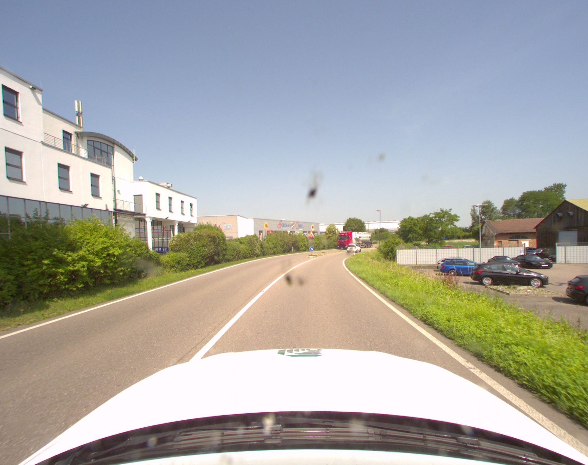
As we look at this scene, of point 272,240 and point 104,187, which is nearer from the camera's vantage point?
point 104,187

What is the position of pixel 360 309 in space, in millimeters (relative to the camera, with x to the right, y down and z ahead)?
(1628, 1874, 6620)

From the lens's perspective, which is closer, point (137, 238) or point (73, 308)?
point (73, 308)

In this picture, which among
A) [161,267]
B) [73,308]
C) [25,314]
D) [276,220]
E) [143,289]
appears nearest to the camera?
[25,314]

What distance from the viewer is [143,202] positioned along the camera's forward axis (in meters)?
34.9

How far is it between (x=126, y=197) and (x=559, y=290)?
1660 inches

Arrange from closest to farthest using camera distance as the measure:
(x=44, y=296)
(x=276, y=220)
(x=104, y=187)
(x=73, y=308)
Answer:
(x=73, y=308) < (x=44, y=296) < (x=104, y=187) < (x=276, y=220)

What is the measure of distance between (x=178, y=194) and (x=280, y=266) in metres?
30.0

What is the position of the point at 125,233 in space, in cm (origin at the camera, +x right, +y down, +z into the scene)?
(-619, 6, 1008)

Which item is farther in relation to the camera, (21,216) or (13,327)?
(21,216)

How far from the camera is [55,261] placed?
7.29 metres

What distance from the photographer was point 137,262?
11.2m

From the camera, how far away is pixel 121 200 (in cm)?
3357

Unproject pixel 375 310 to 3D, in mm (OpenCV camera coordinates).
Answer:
(1944, 1854, 6400)

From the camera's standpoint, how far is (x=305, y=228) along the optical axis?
73898 millimetres

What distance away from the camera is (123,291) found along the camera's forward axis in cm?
865

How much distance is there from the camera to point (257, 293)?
8.78m

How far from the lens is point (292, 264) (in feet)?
73.3

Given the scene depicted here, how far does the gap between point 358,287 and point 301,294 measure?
241 cm

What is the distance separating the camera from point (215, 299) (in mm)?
7818

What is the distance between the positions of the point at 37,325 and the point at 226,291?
4.68 m

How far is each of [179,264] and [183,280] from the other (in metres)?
3.34

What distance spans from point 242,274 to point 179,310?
801cm
